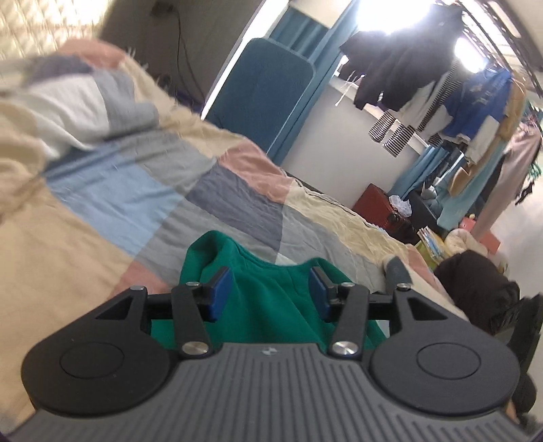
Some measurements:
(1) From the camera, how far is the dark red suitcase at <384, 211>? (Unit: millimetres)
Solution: about 2162 mm
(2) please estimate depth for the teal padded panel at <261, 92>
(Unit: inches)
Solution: about 48.1 in
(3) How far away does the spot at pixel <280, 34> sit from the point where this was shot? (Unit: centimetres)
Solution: about 179.9 cm
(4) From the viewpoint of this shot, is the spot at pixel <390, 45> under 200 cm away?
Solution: yes
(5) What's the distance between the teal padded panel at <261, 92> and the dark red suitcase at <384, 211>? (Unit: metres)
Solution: about 1.537 m
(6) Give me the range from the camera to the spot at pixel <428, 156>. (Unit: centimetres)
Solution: about 211.9 cm
